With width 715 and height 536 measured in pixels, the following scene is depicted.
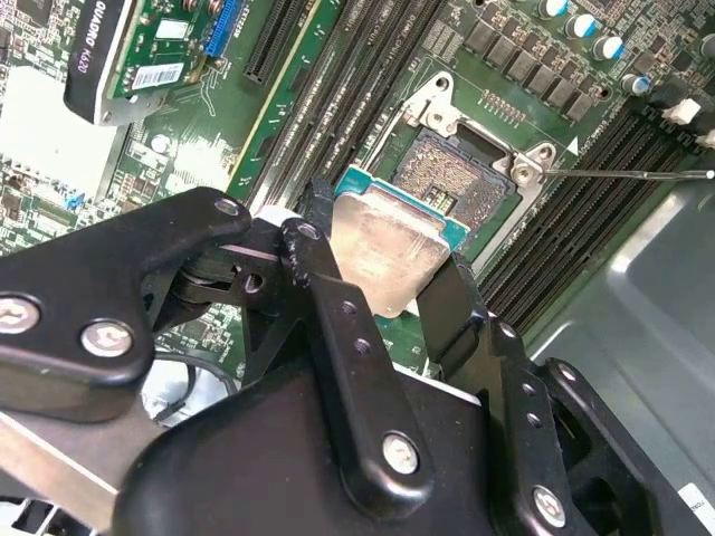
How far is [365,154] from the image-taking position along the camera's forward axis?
197 mm

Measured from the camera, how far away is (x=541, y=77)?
0.177 m

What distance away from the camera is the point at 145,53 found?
4.90 inches

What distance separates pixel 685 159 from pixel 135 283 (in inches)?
8.99

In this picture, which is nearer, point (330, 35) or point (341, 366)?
point (341, 366)

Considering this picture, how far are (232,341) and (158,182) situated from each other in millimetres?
93

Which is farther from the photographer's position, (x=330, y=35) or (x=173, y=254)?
(x=330, y=35)

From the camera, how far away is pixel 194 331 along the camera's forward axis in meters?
0.242

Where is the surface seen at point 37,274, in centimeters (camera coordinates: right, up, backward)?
(-4.5, -0.1, -6.2)

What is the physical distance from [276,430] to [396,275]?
0.093m

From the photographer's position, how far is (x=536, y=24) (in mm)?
174

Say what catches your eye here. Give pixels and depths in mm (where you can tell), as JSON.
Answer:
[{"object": "thin silvery rod", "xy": [626, 172]}, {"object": "cpu", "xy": [391, 237], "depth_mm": 142}]

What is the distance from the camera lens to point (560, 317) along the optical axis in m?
0.234

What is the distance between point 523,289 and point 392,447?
0.606ft

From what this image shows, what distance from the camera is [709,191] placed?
19.2 cm

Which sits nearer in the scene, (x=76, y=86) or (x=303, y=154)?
(x=76, y=86)

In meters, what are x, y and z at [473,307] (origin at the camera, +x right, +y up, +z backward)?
(0.034, -0.012, -0.126)

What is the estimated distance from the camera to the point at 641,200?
0.204 meters
